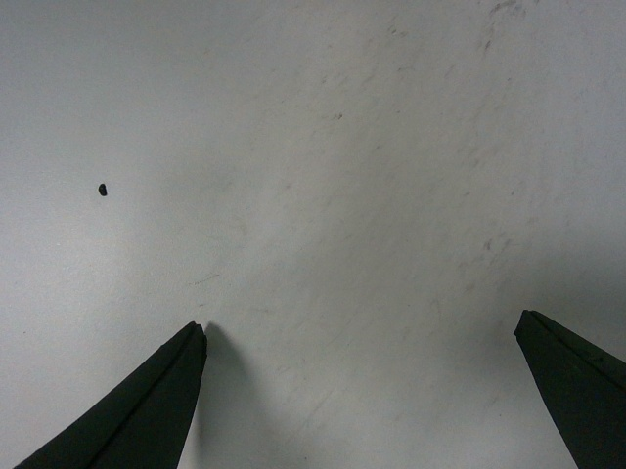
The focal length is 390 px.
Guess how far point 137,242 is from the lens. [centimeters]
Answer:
about 10.2 centimetres
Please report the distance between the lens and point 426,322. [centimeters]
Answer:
about 10.6 centimetres
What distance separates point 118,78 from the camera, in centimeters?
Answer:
about 10.5 centimetres
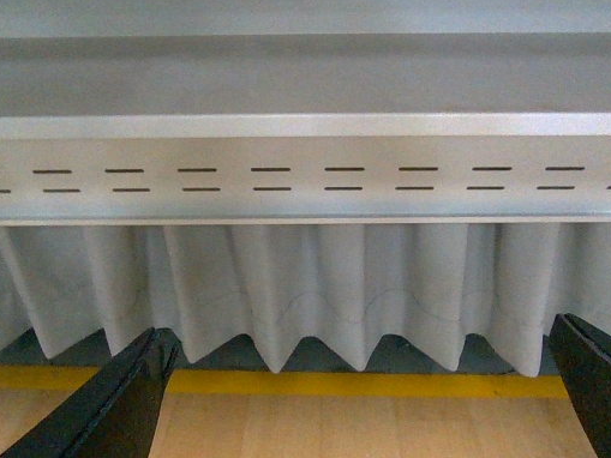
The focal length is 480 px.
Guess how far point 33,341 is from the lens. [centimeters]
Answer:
about 76.6 centimetres
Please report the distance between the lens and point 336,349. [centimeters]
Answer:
about 73.5 centimetres
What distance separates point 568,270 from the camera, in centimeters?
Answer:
about 70.8 centimetres
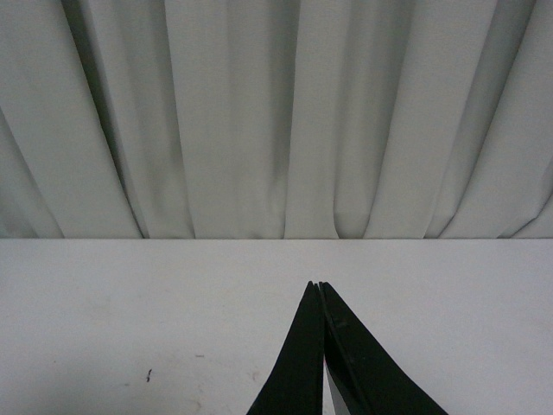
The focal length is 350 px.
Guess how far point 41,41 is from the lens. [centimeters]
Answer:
about 38.2 centimetres
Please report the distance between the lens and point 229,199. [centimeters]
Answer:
about 51.4 centimetres
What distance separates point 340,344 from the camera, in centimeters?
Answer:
about 7.4 centimetres
